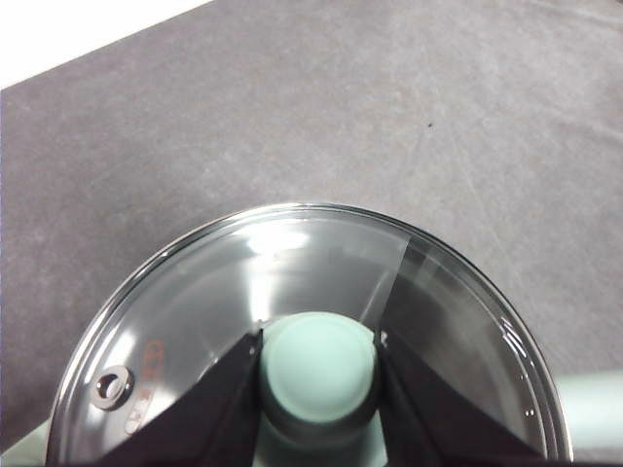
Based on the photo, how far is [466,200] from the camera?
37.9 centimetres

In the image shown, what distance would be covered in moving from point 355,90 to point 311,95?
4.5 cm

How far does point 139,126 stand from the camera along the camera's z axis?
391 millimetres

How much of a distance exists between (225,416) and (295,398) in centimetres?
2.3

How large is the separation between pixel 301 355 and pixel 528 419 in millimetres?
92

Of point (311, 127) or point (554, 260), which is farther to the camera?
point (311, 127)

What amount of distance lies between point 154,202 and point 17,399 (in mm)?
159

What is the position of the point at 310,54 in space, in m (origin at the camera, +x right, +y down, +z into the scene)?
(-0.009, -0.188, 0.464)

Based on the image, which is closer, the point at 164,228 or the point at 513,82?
the point at 164,228

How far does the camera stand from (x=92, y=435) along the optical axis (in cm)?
13.5

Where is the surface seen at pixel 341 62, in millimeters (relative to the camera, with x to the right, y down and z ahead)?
(23, -179, 462)

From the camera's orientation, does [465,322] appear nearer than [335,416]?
No

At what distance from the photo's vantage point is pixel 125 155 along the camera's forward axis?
0.37 metres

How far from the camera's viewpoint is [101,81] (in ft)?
1.37

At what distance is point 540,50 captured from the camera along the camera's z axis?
50.3 centimetres

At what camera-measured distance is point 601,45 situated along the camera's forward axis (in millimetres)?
519

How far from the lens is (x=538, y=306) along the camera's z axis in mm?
331
